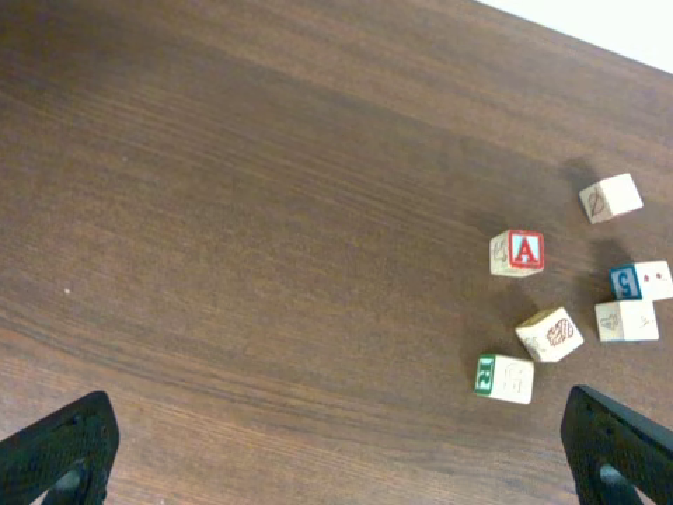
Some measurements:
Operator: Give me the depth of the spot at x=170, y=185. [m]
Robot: About 0.357 m.
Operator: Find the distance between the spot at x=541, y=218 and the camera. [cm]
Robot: About 39.8 cm.
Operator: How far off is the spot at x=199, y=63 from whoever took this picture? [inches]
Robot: About 15.3 in.
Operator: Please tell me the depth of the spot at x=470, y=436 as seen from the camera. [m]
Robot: About 0.341 m.
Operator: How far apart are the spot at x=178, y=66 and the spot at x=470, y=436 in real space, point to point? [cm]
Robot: About 38.0 cm.
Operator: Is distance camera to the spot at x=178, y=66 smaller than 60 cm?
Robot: Yes.
